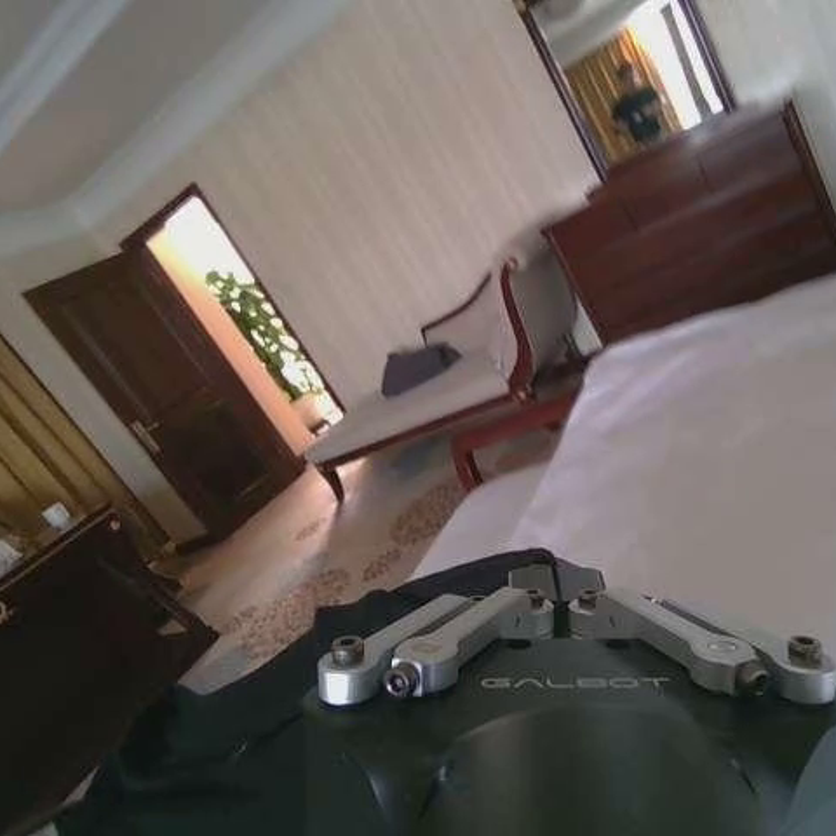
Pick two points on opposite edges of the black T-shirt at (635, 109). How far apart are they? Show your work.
Real size ≈ 22.1 cm
Edges: (633, 92), (639, 142)
Size in pixels = √((639 - 633)² + (142 - 92)²) = 50 px
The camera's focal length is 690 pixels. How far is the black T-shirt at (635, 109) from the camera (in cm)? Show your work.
Distance from the camera = focal length × real size / size in pixels = 690 × 22.1 / 50 = 305.0 cm
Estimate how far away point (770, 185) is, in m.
2.729
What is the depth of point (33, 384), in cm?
444.3
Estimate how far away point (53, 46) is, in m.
2.905
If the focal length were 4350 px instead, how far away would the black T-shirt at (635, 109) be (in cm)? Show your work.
Distance from the camera = focal length × real size / size in pixels = 4350 × 22.1 / 50 = 1922.7 cm
